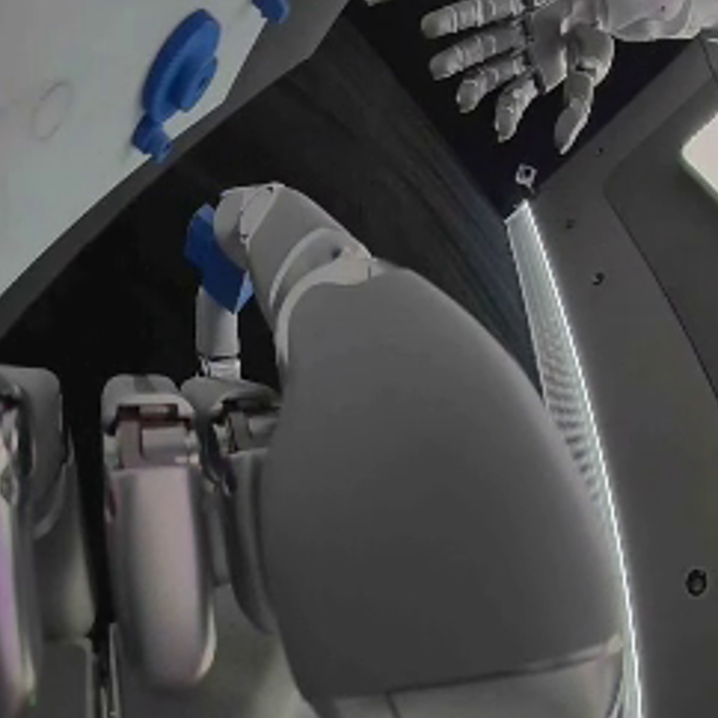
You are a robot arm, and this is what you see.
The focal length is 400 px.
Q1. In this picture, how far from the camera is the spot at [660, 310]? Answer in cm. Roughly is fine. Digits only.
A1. 171

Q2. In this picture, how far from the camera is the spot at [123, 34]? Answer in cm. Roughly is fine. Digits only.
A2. 13

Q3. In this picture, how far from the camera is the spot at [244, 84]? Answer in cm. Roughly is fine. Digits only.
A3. 40

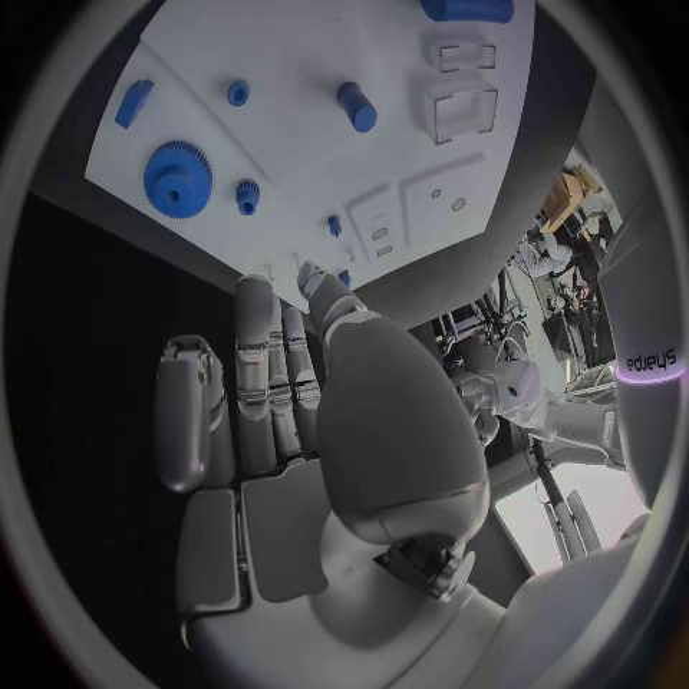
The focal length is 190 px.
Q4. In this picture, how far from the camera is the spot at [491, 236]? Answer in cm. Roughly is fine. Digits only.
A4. 30

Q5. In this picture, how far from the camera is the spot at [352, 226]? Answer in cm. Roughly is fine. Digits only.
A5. 22

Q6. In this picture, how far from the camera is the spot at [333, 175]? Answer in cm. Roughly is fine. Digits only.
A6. 16

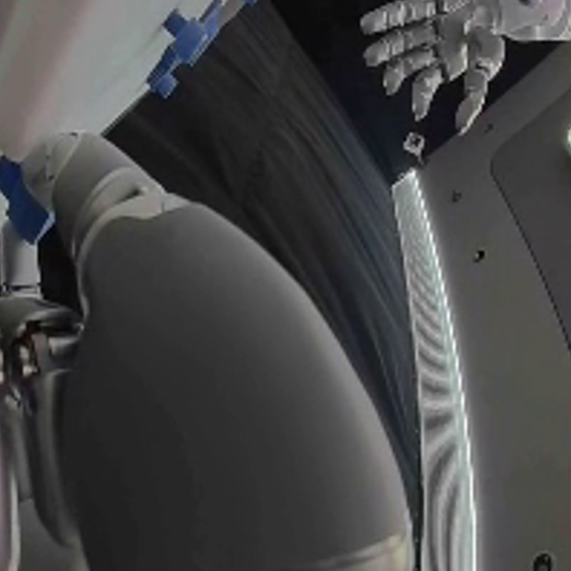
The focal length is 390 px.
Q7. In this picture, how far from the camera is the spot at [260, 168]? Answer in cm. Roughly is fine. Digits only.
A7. 140

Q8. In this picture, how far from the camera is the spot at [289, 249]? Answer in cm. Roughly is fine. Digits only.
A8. 136

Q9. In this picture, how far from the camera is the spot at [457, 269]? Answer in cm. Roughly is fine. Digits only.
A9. 248

